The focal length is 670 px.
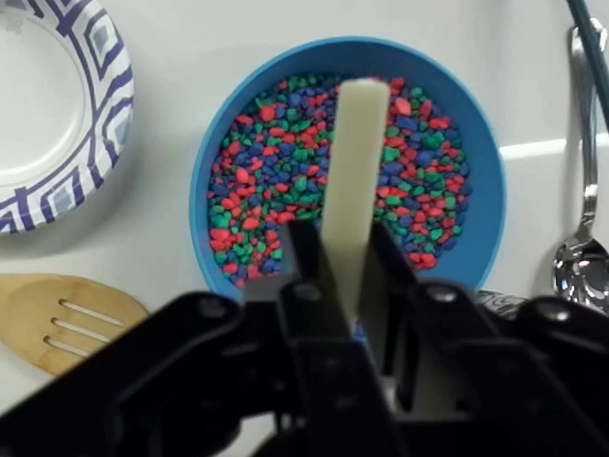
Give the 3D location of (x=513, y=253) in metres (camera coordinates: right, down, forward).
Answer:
(0.136, 0.016, 0.471)

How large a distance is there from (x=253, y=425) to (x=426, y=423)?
1.138 ft

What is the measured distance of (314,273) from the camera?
0.461 ft

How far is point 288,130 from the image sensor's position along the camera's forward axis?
0.373 meters

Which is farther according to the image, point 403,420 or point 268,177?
point 268,177

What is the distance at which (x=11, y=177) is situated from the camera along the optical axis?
360 mm

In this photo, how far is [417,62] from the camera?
367 millimetres

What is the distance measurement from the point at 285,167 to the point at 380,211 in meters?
0.061

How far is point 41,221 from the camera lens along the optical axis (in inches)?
13.38

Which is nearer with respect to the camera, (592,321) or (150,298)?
(592,321)

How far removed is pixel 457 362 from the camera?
106 mm

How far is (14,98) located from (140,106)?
0.072 metres

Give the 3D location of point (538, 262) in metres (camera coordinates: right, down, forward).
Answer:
(0.154, 0.022, 0.477)

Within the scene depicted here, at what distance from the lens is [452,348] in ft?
0.358

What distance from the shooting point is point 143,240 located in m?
0.393

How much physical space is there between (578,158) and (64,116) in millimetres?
336

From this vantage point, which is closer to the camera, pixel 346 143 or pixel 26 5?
pixel 346 143
